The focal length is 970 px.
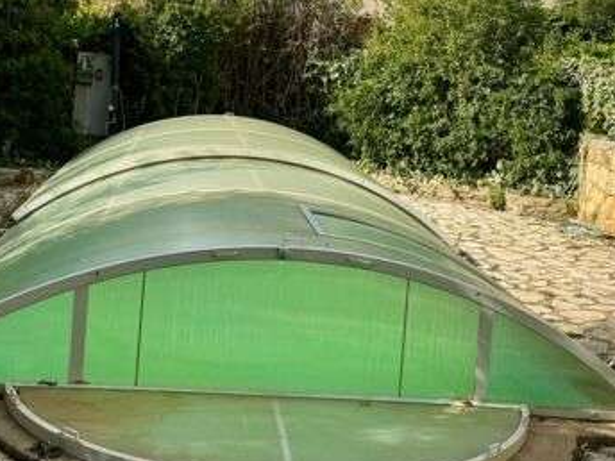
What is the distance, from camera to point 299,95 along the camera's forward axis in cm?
1553

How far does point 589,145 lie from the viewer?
498 inches

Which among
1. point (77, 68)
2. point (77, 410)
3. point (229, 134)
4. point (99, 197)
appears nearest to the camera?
point (77, 410)

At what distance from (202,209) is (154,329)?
0.73 m

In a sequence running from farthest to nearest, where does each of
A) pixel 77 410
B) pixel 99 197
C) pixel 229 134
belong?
pixel 229 134
pixel 99 197
pixel 77 410

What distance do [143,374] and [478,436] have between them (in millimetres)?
1696

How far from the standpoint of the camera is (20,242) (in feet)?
20.3

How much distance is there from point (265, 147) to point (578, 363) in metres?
3.55

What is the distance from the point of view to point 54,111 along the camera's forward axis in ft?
43.4

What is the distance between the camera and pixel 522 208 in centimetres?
1283

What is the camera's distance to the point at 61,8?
13.2 m

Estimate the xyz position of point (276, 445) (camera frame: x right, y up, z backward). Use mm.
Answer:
(-143, -969, -4544)

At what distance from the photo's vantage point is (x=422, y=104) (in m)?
14.1

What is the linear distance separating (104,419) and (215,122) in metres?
5.30

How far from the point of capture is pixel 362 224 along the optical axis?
561 centimetres

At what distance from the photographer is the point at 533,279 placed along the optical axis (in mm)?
9120

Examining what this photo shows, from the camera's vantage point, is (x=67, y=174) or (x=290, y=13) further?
(x=290, y=13)

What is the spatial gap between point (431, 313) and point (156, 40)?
1041 cm

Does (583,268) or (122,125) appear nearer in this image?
(583,268)

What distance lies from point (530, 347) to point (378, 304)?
2.83 ft

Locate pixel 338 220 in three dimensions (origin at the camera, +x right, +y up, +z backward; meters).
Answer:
(0.18, 0.06, -5.48)

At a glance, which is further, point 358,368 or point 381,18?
point 381,18

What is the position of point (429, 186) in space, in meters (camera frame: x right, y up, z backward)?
(1.72, 0.63, -13.65)
